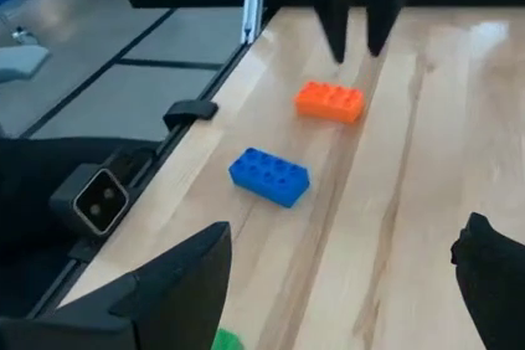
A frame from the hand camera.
1. In a frame centered on the orange brick at 328,102 with image x pointing right, is the x coordinate of the green block at 228,348 negative or positive?
negative
2. Suppose the image is rotated so its right edge becomes the top edge. Would the green block at 228,348 be above or below the orange brick at 328,102?
below
3. Would the lens need a shorter focus distance for the orange brick at 328,102 than for the green block at 228,348?
no
4. Would the orange brick at 328,102 need a longer hook than the green block at 228,348 to pull it in to the camera?
yes
5. In pixel coordinates with the origin at the top-left and y increasing downward, which has the larger y value: the blue brick at 267,174 or the green block at 228,348?
the green block
